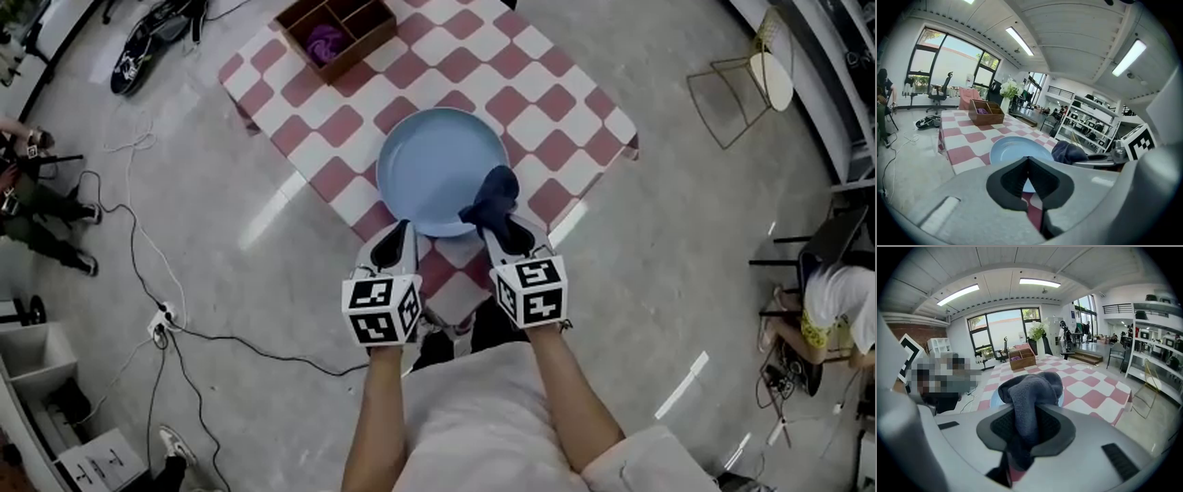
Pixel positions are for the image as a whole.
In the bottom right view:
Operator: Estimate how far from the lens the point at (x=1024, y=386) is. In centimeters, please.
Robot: 9 cm
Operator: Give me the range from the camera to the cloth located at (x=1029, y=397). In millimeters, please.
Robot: 90 mm
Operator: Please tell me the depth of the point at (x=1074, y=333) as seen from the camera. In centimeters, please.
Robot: 351 cm
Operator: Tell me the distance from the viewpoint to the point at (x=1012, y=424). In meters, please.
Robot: 0.08 m
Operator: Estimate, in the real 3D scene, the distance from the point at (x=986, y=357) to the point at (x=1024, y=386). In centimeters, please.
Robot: 373 cm
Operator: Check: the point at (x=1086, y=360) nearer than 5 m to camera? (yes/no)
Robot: yes
